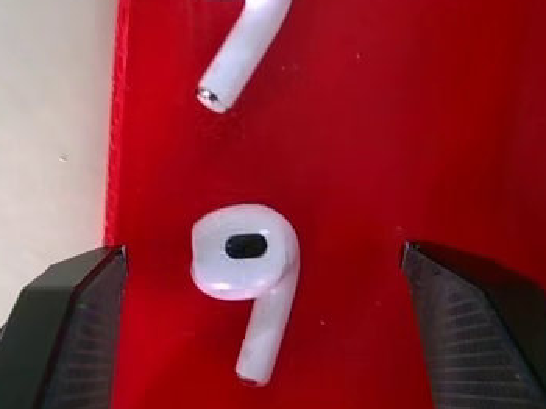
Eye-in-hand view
Please estimate how far the spot at pixel (436, 289) lies from the earbud at (245, 277). Measure in inches. Digits only.
Answer: 1.3
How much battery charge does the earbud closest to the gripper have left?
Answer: I can't tell its battery charge from the photo.
Estimate depth: the spot at pixel (521, 280). Measure in inches. Digits only.
Answer: 3.1
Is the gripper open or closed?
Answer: open
If I'm looking through this camera, how far away is the earbud at (245, 277), in inches? Digits only.
Answer: 4.3
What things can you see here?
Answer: two white earbuds, a red surface, a pale surface, two dark gripper fingers
